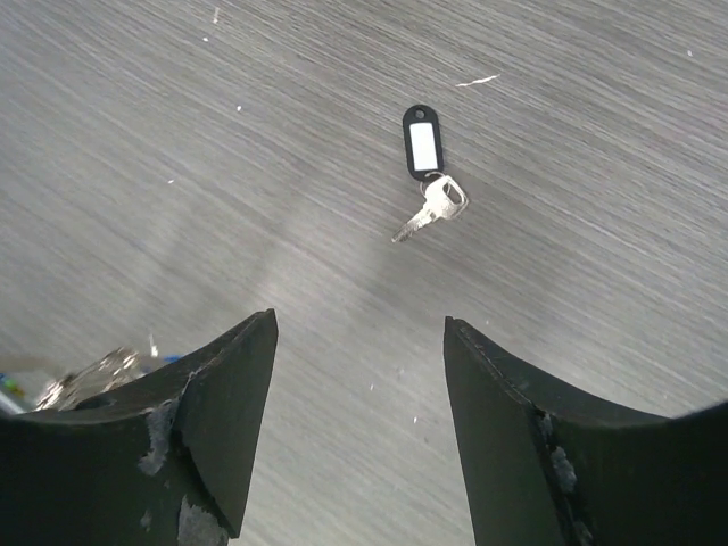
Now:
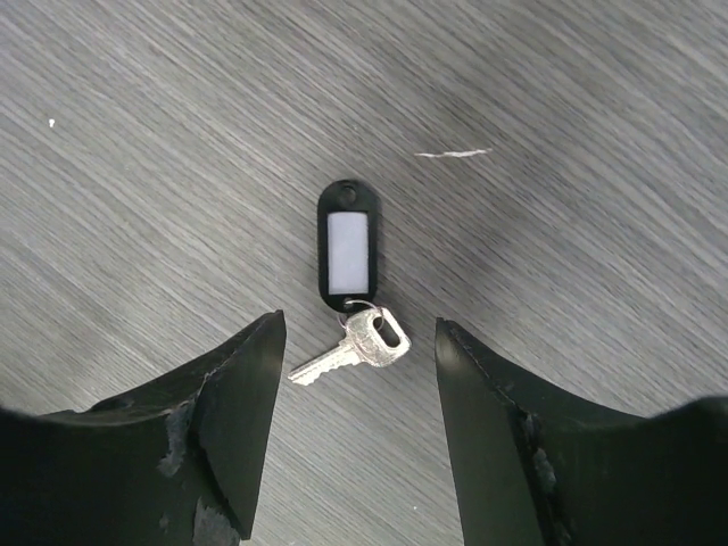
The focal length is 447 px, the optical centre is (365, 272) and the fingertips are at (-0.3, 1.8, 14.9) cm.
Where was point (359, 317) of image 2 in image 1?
[434, 187]
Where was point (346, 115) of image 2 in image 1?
[413, 71]
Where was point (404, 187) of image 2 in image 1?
[451, 105]
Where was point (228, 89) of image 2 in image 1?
[343, 69]
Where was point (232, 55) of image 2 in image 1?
[344, 51]
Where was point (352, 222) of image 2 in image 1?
[423, 128]
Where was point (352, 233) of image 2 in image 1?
[424, 135]
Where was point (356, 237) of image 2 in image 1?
[427, 137]
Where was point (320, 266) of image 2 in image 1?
[407, 157]
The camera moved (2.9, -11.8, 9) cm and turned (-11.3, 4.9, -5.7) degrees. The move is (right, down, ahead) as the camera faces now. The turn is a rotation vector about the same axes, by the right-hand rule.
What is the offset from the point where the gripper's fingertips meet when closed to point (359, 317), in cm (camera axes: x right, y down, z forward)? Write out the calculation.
Same point in image 1: (434, 187)
Lens distortion: small
Corrected for the turn = (434, 187) rotated by (11.3, -4.9, 5.7) degrees = (411, 98)
Parallax in y = 98 - 317 = -219 px
Pixels from centre = 98 - 272 = -174 px
Depth = (focal length * move down - pixels from centre * move ahead) / parallax = (447 * (-11.8) - (-174) * 9) / (-219) = (-5274.6 - (-1566)) / (-219) = -3708.6 / (-219) = 16.9 cm
Right of the camera = (x - centre x) * depth / focal length = (359 - 365) * 16.9 / 447 = -0.2 cm
Down from the camera = (y - centre y) * depth / focal length = (317 - 272) * 16.9 / 447 = 1.7 cm
From the fingertips = (right, down, depth) - fingertips = (-0.2, 1.7, 16.9) - (-0.3, 1.8, 14.9) = (0.1, -0.1, 2.0) cm
Between the fingers? maybe
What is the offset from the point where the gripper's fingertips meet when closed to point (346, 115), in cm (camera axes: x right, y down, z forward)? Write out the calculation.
Same point in image 1: (413, 71)
Lens distortion: small
Corrected for the turn = (413, 71) rotated by (11.3, -4.9, 5.7) degrees = (404, -40)
Parallax in y = -40 - 115 = -155 px
Pixels from centre = -40 - 272 = -312 px
Depth = (focal length * move down - pixels from centre * move ahead) / parallax = (447 * (-11.8) - (-312) * 9) / (-155) = (-5274.6 - (-2808)) / (-155) = -2466.6 / (-155) = 15.9 cm
Right of the camera = (x - centre x) * depth / focal length = (346 - 365) * 15.9 / 447 = -0.7 cm
Down from the camera = (y - centre y) * depth / focal length = (115 - 272) * 15.9 / 447 = -5.6 cm
From the fingertips = (right, down, depth) - fingertips = (-0.7, -5.6, 15.9) - (-0.3, 1.8, 14.9) = (-0.4, -7.4, 1.0) cm
Between the fingers? no
